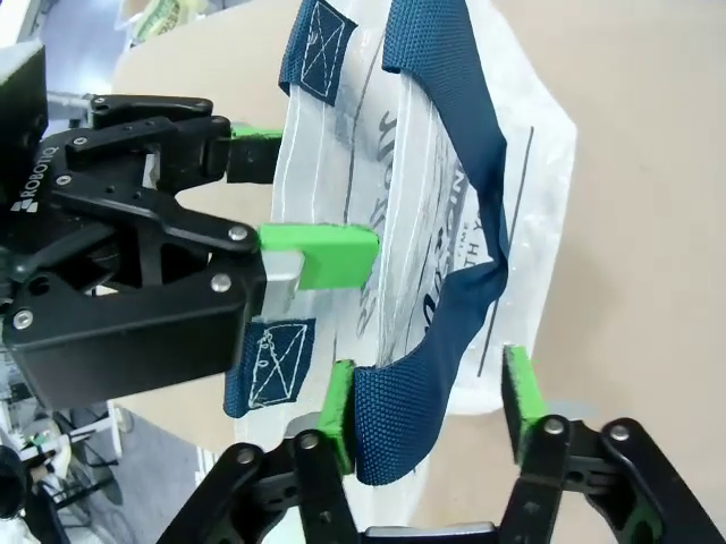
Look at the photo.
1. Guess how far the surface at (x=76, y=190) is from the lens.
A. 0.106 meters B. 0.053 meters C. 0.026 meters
A
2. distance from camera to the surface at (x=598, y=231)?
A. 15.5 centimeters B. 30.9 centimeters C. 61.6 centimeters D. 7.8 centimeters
B
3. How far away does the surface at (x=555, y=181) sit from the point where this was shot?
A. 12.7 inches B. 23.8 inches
A
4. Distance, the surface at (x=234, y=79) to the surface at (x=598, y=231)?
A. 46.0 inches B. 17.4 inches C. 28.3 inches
B
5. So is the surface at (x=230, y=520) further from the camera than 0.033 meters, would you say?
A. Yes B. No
A
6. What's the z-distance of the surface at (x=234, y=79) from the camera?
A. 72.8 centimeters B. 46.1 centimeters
B
